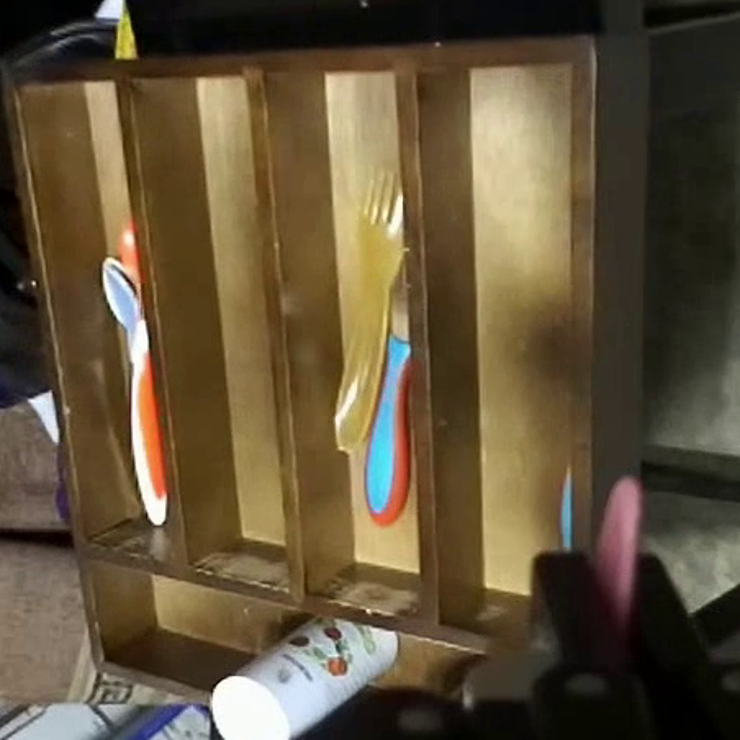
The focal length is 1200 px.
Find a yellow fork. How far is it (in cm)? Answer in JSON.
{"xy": [370, 320], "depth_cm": 52.0}
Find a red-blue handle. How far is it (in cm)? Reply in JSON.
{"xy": [387, 439], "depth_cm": 52.5}
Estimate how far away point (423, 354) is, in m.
0.481
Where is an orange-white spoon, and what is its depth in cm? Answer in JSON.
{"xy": [148, 424], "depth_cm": 59.1}
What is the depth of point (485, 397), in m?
0.506
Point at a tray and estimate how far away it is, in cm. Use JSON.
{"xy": [351, 58], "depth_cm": 46.5}
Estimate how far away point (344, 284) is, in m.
0.525
